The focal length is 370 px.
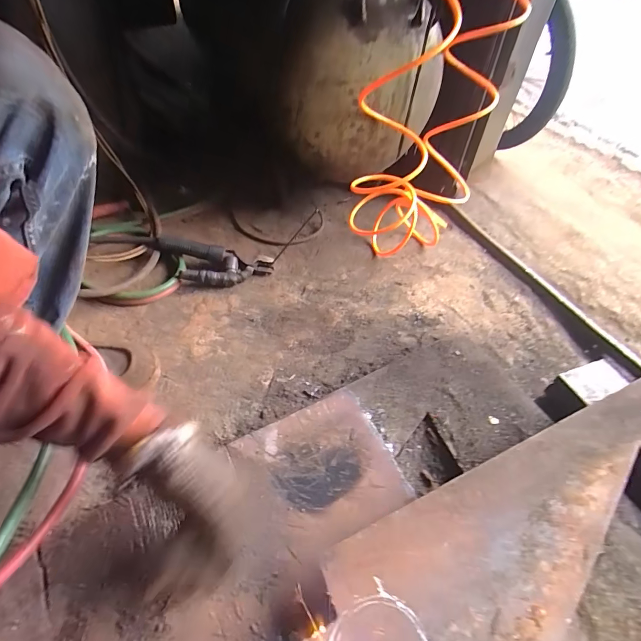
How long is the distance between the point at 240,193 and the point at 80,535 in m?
0.793

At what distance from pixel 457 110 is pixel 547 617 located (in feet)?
2.660

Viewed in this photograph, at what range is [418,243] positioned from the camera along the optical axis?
811 mm

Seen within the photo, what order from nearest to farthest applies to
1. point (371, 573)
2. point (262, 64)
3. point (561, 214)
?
1. point (371, 573)
2. point (561, 214)
3. point (262, 64)

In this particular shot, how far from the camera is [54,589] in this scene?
0.380 m

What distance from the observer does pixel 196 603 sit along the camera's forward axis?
0.382 metres

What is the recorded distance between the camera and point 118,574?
1.287 ft

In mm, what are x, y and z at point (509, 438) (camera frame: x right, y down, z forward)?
(262, 164, 508)

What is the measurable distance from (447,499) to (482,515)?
0.040 m

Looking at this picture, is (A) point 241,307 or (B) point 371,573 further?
(A) point 241,307

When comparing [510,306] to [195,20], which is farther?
[195,20]

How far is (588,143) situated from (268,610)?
76.73 inches

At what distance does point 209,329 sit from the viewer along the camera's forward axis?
2.136 ft

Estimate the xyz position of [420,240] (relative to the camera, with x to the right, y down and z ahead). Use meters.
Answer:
(0.222, -0.179, 0.817)

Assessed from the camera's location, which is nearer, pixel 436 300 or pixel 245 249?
pixel 436 300

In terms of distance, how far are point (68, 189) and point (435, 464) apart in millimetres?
535

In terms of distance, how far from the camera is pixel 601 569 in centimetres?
41.4

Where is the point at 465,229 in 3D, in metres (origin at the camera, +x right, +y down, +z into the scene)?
(0.341, -0.215, 0.864)

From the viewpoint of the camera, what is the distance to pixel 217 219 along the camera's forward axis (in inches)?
32.70

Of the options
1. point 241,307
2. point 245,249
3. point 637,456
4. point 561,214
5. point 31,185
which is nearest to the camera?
point 31,185

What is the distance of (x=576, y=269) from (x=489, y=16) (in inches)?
20.43

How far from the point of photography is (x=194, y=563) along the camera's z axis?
353 millimetres

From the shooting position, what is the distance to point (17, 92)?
0.882ft
